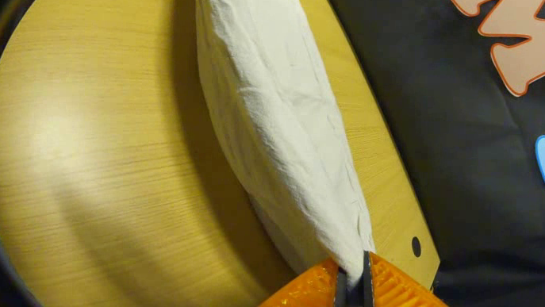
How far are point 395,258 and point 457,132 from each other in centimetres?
38.9

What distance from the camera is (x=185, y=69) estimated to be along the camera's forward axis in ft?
0.747

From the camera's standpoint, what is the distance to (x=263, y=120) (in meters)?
0.128

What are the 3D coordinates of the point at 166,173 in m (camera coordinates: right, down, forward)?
(-0.084, 0.017, 0.185)

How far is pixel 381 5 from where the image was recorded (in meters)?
0.608

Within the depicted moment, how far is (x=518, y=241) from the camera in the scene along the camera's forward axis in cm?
39.5

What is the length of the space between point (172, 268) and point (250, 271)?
0.226 ft

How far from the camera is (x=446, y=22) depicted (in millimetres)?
469

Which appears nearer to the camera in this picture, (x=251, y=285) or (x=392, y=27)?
(x=251, y=285)

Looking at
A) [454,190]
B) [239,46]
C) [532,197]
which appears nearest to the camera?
[239,46]

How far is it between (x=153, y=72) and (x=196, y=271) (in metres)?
0.185

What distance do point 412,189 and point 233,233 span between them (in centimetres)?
60.4

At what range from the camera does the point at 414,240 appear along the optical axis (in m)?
0.510

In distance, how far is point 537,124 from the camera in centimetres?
33.9

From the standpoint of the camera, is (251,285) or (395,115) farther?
(395,115)

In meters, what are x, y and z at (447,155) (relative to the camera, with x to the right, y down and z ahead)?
(0.446, 0.010, 0.542)

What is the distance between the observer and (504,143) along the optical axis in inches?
16.36

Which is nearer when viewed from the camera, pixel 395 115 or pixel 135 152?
pixel 135 152

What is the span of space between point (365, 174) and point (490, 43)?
0.492 meters

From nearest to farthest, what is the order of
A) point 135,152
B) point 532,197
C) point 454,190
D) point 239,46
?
point 239,46, point 135,152, point 532,197, point 454,190

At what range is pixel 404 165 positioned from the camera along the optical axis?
651 mm

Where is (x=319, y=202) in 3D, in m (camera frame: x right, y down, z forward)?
(0.023, 0.028, 0.123)

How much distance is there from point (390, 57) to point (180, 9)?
0.617 metres
